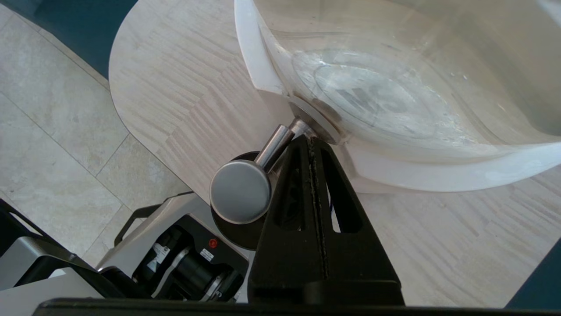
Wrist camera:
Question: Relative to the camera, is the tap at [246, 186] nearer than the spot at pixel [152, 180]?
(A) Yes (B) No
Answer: A

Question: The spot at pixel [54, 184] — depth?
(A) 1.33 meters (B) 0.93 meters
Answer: A

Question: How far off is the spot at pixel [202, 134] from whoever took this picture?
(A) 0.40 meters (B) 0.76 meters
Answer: A

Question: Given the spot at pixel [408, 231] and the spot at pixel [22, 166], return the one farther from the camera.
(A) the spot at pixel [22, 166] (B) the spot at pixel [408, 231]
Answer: A

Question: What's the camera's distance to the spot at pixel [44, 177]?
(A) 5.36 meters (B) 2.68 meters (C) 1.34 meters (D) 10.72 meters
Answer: C

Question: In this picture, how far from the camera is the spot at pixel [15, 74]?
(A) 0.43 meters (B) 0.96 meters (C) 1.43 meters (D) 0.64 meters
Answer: C

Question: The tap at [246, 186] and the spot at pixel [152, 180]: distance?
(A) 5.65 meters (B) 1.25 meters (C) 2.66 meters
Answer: B

